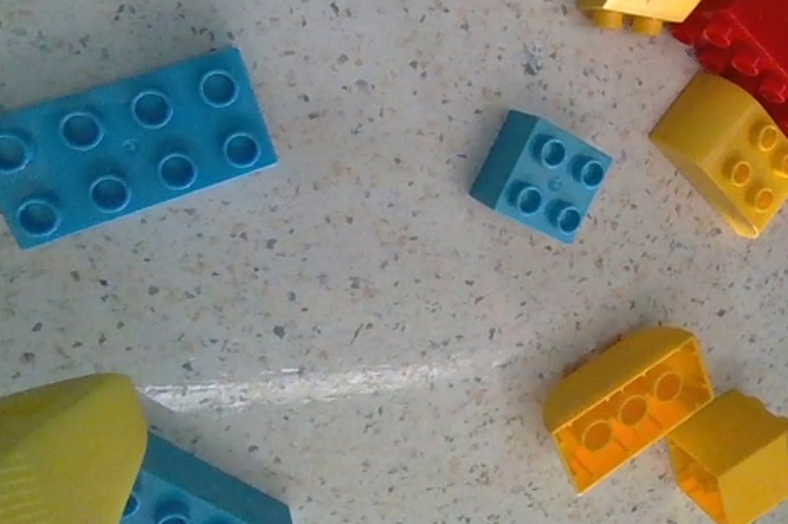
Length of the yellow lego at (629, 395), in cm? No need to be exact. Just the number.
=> 6
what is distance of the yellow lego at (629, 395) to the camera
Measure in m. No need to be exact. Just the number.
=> 0.23
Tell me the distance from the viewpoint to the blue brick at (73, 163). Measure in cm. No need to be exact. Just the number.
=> 15
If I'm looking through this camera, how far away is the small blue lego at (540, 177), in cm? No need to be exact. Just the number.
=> 20
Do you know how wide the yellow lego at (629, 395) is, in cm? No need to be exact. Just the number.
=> 4
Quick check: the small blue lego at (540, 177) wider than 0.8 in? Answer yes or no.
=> yes
